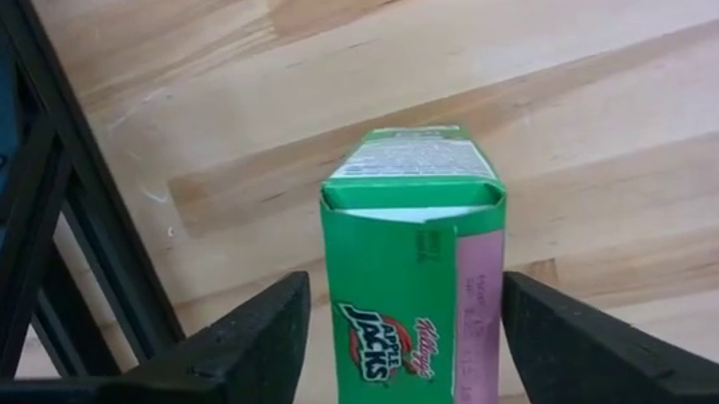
nearer to lens (the spot at <232, 22> / the spot at <194, 242>) = spot at <232, 22>
range to the spot at <19, 71> (centimeters) = 20
the spot at <425, 161> depth (centimeters) = 11
the spot at <430, 19> camera range (centimeters) = 19
lens-to-spot at <192, 171> distance (centimeters) = 23
camera-to-spot at <437, 123> distance (centimeters) = 20
direct distance the spot at <437, 123>–the spot at <430, 19> (centimeters) = 5
